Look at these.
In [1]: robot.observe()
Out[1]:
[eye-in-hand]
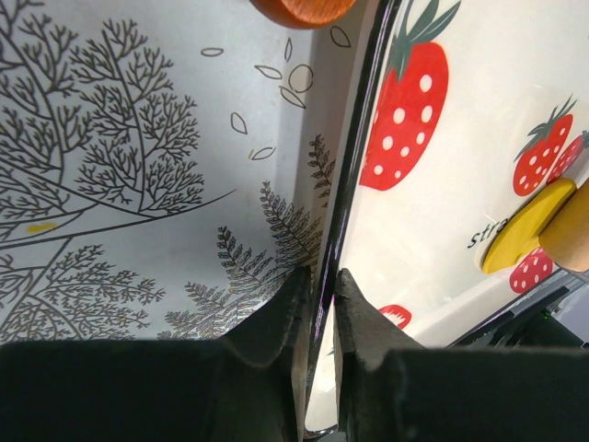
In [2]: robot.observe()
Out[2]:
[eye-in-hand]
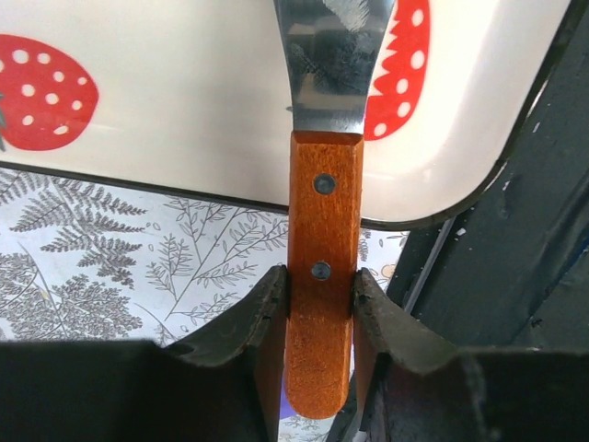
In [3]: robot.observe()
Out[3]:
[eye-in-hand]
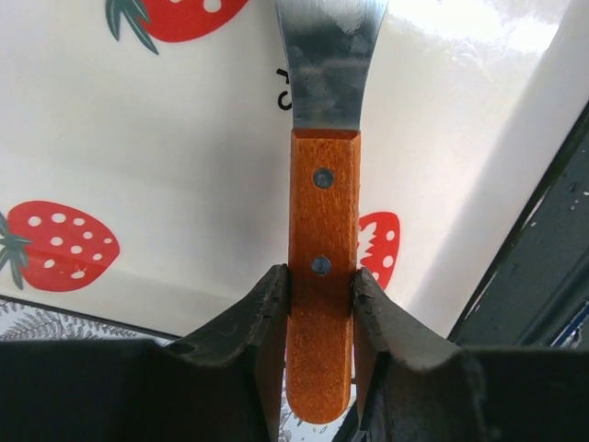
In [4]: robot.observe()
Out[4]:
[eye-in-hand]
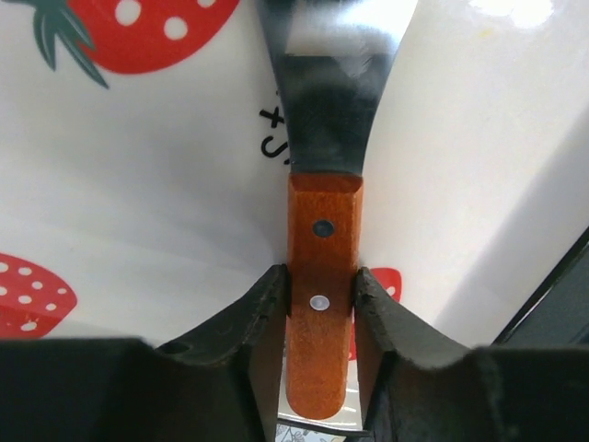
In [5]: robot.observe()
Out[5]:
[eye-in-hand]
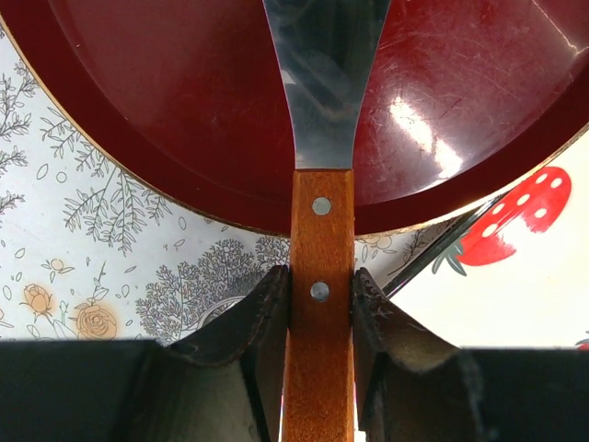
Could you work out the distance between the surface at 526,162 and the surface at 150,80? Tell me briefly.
That's roughly 0.185m.

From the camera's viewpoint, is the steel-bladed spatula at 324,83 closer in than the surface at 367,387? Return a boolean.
False

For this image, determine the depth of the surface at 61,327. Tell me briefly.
Its depth is about 0.262m.

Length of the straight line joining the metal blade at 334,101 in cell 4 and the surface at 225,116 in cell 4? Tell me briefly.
Somewhere around 0.034m.

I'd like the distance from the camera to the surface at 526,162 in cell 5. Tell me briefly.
The depth is 0.169m.

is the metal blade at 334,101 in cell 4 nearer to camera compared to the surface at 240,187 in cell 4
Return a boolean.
True

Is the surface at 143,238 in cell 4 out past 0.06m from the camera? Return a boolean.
True

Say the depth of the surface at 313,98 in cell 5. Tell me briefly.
Its depth is about 0.132m.

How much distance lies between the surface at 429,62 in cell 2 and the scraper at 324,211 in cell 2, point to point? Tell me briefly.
Approximately 0.070m.

